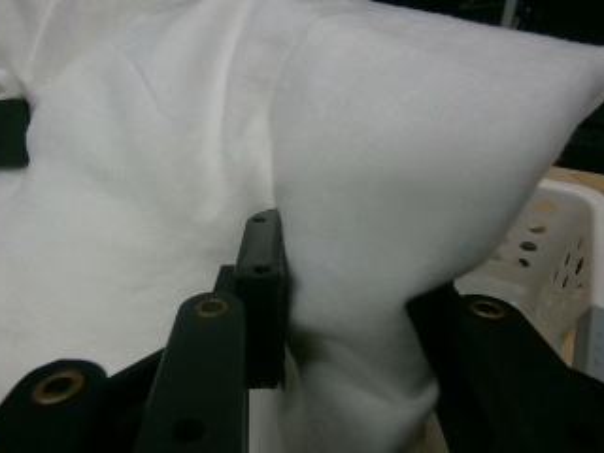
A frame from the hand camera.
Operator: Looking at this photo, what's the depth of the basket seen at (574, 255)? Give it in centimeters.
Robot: ~19.9 cm
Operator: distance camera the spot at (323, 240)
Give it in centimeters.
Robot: ~8.1 cm
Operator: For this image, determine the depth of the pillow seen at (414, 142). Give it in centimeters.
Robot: ~6.8 cm
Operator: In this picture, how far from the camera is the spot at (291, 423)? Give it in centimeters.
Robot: ~8.7 cm
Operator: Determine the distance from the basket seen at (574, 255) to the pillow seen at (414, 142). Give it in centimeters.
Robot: ~17.4 cm
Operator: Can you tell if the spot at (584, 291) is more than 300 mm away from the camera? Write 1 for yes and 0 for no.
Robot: 0
